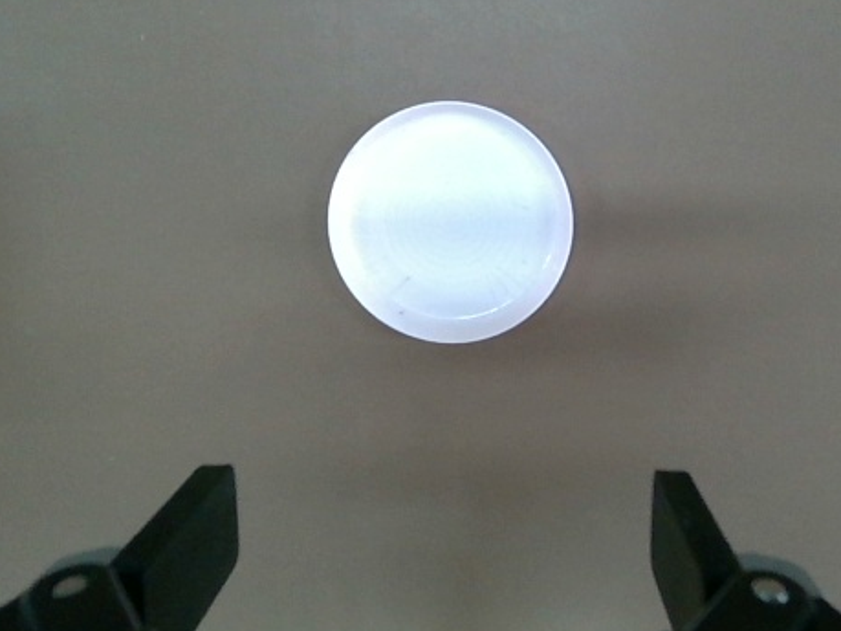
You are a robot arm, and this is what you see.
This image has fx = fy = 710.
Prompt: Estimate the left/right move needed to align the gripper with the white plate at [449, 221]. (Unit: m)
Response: Left: 0.022 m.

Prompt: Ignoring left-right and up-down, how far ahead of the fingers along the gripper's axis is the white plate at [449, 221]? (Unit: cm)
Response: 39.3 cm.

